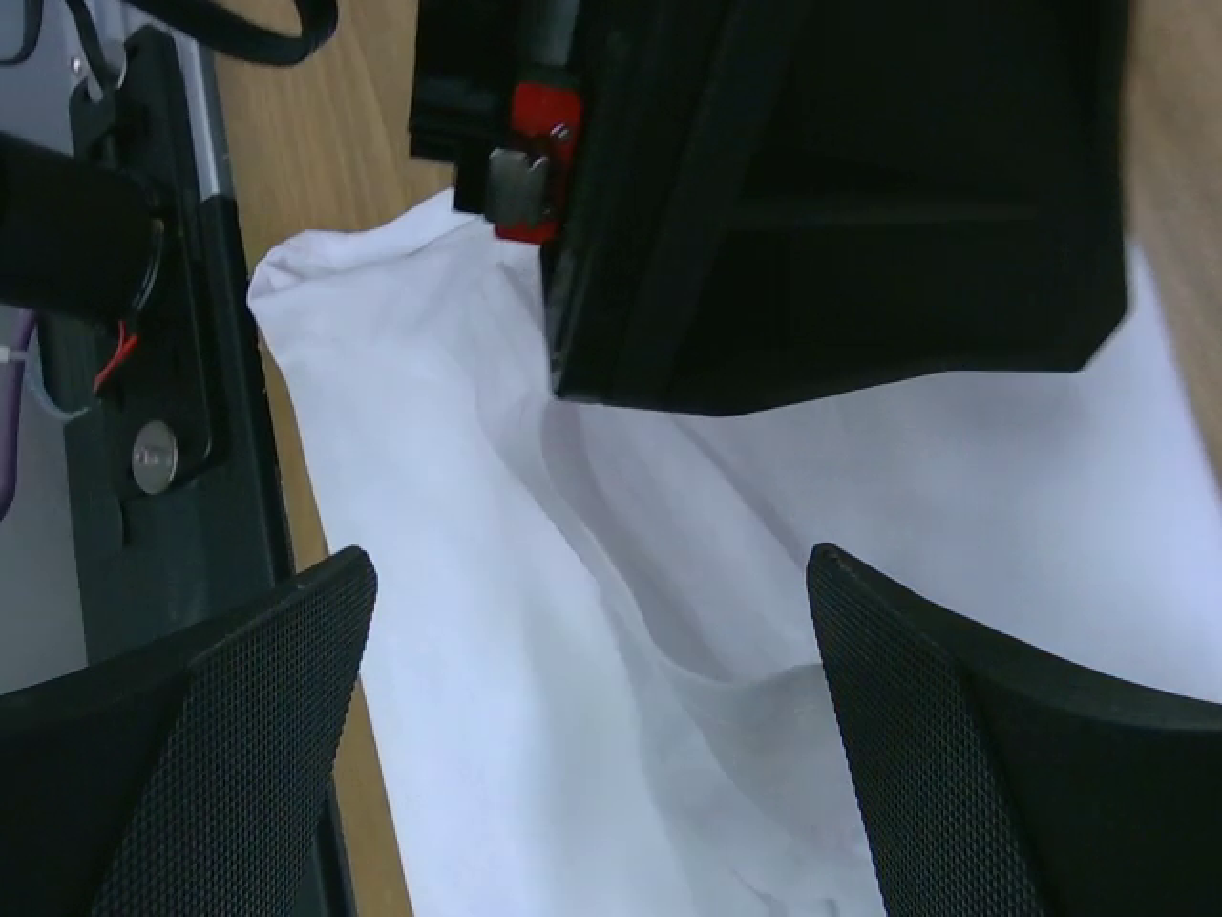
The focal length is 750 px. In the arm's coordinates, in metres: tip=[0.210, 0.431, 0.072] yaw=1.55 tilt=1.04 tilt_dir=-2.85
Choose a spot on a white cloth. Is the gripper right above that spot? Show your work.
White cloth: at (596, 688)
Spot straight below the gripper: (692, 553)
Offset right in the image ≈ -0.029 m
Offset up in the image ≈ -0.038 m
Image right, in the arm's axes = (cos(yaw), sin(yaw)) = (cos(1.55), sin(1.55)) = (0.021, 1.000)
Image up, in the arm's axes = (-sin(yaw), cos(yaw)) = (-1.000, 0.021)
Move = offset right × image right + offset up × image up = -0.029 × (0.021, 1.000) + (-0.038) × (-1.000, 0.021) = (0.037, -0.030) m
Target = tip + move = (0.210, 0.431) + (0.037, -0.030) = (0.247, 0.401) m
Distance to move = √(0.037² + (-0.030)²) = 0.048 m
Lined up (within 0.02 m)? 0.048 ≥ 0.02, so no
